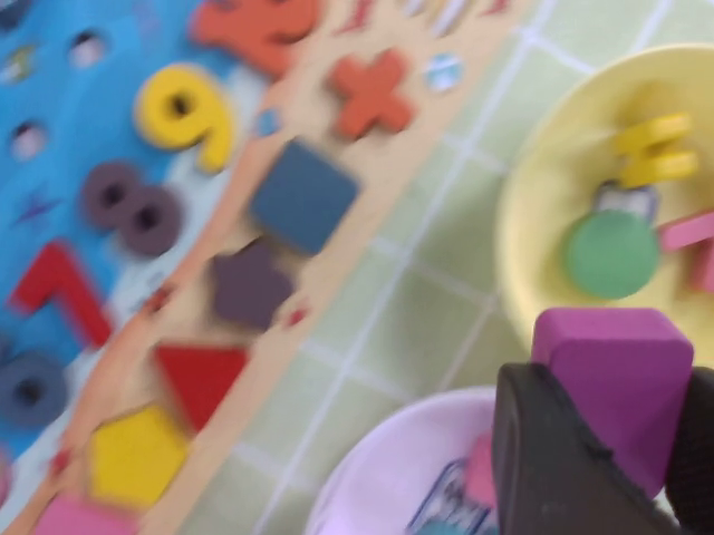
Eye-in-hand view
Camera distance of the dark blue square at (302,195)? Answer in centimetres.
25.4 cm
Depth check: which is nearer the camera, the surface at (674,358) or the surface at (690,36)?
the surface at (674,358)
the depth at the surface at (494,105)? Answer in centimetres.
26.3 cm
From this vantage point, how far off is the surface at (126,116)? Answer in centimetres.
25.9 cm
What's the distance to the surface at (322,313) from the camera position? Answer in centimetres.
26.5 cm
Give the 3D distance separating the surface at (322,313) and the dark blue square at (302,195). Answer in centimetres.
4.7 cm
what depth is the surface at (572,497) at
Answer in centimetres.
7.1 cm
